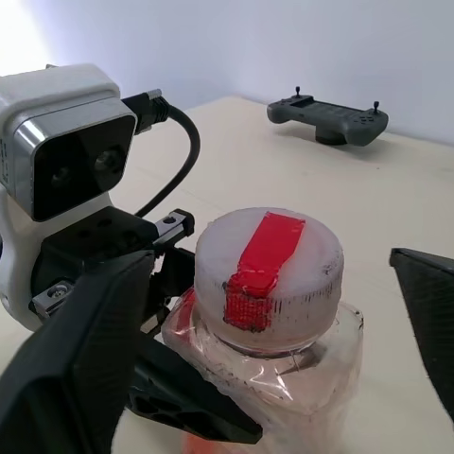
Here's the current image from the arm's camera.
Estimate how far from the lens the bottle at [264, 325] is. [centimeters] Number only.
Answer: 8.7
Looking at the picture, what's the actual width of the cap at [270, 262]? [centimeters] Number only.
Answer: 3.6
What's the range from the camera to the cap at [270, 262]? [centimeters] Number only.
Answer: 8.8
